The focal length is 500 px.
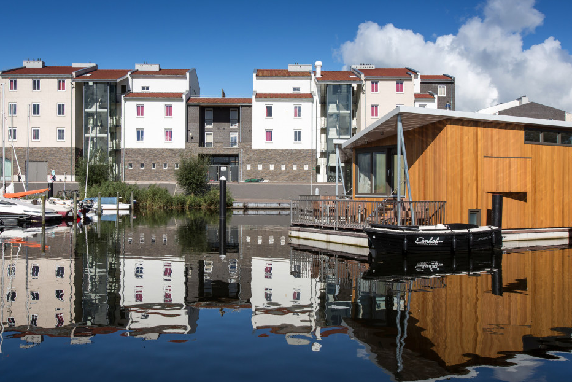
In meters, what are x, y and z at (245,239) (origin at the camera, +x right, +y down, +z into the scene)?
(-1.67, 1.97, 20.57)

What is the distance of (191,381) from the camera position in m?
5.24

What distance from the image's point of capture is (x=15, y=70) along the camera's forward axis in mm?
55237

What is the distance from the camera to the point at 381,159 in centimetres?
1922

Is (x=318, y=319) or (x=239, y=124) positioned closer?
(x=318, y=319)

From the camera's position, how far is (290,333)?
273 inches

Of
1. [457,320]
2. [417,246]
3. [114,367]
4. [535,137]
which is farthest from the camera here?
[535,137]

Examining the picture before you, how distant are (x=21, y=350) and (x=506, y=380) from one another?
560cm

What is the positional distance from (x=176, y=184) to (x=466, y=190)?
39.6m

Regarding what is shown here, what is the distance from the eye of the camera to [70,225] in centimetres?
2799

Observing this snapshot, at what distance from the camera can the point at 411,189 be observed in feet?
59.0

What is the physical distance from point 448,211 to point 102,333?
12.7 meters

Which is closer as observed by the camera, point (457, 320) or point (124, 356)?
point (124, 356)

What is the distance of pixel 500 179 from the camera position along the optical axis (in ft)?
57.9

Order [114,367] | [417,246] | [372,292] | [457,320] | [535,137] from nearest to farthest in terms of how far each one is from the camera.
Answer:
[114,367], [457,320], [372,292], [417,246], [535,137]

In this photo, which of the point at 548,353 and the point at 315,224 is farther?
the point at 315,224

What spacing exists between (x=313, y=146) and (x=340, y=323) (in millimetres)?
47626

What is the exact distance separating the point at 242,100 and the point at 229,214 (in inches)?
827

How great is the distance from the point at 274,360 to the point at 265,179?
48.6 metres

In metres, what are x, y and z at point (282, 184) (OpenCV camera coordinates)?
(-0.42, -0.67, 52.00)

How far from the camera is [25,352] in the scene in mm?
6066

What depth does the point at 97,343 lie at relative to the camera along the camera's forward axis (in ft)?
21.2

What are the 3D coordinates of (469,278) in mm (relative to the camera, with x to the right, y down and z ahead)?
(4088, 1944, 11288)
